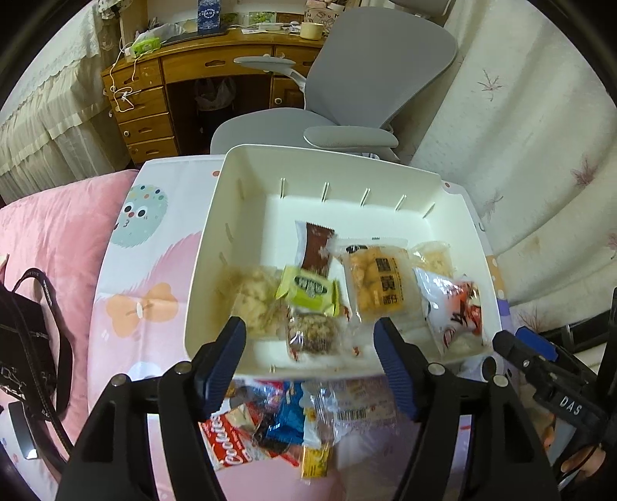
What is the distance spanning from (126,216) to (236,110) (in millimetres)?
1302

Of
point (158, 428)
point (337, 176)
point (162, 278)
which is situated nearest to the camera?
point (158, 428)

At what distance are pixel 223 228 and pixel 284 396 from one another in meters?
0.18

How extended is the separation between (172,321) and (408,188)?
355 millimetres

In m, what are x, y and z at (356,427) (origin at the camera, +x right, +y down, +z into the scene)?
(0.046, 0.154, 0.178)

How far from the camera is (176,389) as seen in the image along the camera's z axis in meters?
0.06

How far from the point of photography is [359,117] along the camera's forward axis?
575 mm

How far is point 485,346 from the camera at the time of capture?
201 mm

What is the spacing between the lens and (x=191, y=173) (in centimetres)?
33.5

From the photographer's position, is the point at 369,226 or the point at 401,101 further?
the point at 401,101

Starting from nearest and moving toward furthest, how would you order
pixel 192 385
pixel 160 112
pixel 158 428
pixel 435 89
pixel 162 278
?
pixel 192 385 → pixel 158 428 → pixel 162 278 → pixel 435 89 → pixel 160 112

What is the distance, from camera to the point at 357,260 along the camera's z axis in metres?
0.26

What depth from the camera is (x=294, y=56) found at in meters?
0.69

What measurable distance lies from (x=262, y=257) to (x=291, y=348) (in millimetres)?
119

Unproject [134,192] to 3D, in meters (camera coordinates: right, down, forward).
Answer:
(-0.287, -0.114, 0.305)

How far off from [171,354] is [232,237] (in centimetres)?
15.9

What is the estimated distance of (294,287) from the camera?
244mm

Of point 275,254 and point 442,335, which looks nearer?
point 442,335

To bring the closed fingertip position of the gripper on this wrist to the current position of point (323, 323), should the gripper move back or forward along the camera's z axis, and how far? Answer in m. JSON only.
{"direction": "forward", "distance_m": 0.100}

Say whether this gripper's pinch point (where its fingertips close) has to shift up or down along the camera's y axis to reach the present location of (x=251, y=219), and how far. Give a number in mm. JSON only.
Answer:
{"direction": "up", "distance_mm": 89}

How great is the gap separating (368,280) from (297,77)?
33.16 inches

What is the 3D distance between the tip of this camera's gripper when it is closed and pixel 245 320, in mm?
110

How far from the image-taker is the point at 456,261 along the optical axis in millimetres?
284

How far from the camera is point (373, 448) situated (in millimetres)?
202

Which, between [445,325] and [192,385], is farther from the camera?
[445,325]

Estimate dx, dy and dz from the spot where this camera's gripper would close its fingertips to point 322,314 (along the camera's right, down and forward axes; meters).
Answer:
(0.016, 0.020, 0.108)

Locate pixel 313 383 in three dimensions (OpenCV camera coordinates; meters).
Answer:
(0.006, 0.120, 0.212)
